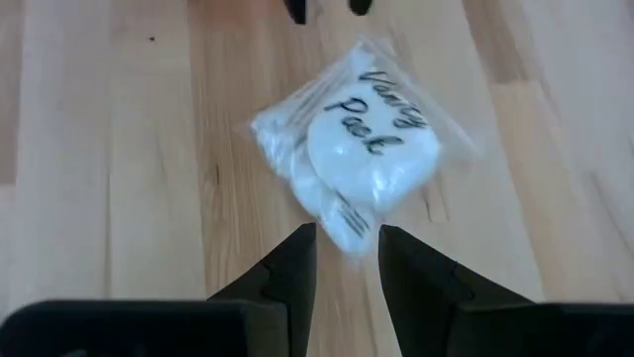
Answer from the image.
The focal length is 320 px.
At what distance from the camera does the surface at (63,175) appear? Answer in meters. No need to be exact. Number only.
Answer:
0.16
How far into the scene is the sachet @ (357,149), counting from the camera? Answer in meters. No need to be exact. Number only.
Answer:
0.15
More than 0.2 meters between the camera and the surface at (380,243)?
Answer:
No
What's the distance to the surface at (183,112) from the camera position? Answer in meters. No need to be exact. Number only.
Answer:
0.18
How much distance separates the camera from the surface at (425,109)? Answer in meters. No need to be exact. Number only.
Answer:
0.19
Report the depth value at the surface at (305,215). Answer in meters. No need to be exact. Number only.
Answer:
0.17
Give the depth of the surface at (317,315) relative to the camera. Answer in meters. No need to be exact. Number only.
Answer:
0.16
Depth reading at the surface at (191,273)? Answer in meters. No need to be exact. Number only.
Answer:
0.16
